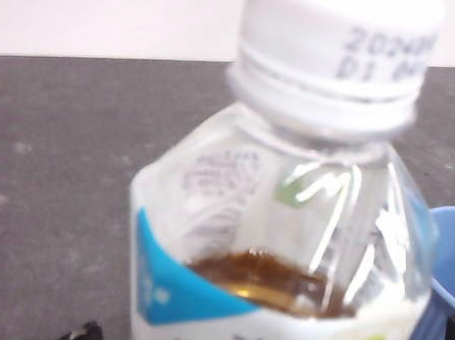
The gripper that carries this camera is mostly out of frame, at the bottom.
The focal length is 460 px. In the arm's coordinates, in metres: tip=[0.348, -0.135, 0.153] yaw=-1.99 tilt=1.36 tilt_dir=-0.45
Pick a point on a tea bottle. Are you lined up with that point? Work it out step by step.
Tea bottle: pixel (280, 282)
Spot straight below the gripper: (279, 332)
Error right in the image ~ -0.005 m
Error up in the image ~ -0.020 m (measured in the arm's xy plane; from this camera angle, the point appears above the landing spot)
Image right, in the arm's axes = (cos(yaw), sin(yaw)) = (cos(-1.99), sin(-1.99)) = (-0.407, -0.913)
Image up, in the arm's axes = (-sin(yaw), cos(yaw)) = (0.913, -0.407)
Move = error right * image right + error up * image up = -0.005 * (-0.407, -0.913) + (-0.020) * (0.913, -0.407) = (-0.016, 0.013) m
New position = tip + move = (0.348, -0.135) + (-0.016, 0.013) = (0.332, -0.122) m
Distance to move = sqrt((-0.016)**2 + 0.013**2) = 0.021 m
Lined up (within 0.02 m)? 0.021 >= 0.02, so no
